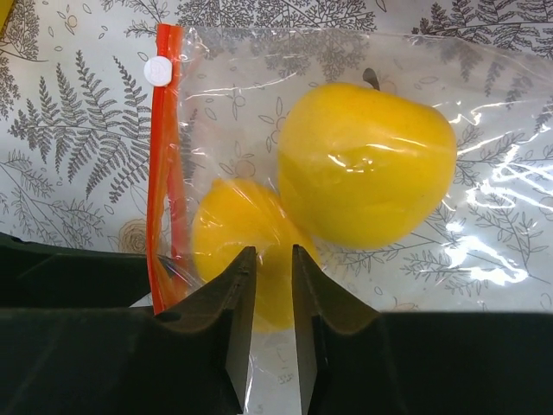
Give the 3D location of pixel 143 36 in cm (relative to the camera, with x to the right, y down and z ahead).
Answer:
(-8.6, -11.2, 21.6)

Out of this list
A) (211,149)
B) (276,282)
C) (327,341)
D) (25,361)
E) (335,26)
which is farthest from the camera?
(211,149)

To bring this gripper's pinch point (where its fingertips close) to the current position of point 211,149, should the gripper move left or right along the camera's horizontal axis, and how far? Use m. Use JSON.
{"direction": "left", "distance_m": 0.041}

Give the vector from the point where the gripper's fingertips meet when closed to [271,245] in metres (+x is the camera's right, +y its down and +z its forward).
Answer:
(-0.001, -0.003, 0.016)

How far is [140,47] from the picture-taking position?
21.8 centimetres

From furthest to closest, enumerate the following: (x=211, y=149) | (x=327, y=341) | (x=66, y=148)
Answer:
1. (x=66, y=148)
2. (x=211, y=149)
3. (x=327, y=341)

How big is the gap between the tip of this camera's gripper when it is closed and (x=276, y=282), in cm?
2.4

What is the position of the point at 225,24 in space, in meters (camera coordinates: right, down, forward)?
(-0.031, -0.112, 0.202)

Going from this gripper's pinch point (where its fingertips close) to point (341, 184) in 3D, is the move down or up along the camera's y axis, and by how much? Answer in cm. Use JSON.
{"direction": "up", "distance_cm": 3.0}

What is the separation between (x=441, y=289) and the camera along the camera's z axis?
0.198m

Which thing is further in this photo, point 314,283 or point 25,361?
point 314,283

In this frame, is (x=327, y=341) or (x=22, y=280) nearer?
(x=327, y=341)

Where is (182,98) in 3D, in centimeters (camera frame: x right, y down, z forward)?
(-6.0, -7.2, 21.7)

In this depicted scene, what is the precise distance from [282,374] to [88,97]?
0.235 meters

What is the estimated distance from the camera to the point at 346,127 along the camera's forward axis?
0.140m

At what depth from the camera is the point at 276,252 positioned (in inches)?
6.50

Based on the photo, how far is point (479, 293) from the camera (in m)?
0.193

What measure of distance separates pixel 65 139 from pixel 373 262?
23.1 centimetres

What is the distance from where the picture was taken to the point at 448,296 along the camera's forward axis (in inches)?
7.80

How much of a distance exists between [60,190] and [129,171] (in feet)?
0.212

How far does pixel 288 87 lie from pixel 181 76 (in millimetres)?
69

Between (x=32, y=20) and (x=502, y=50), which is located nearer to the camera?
(x=502, y=50)

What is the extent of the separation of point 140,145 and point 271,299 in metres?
0.141

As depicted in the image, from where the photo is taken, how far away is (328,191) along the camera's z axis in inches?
5.75

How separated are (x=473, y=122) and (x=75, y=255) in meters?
0.222

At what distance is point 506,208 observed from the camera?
0.182m

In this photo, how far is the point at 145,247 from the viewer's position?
244mm
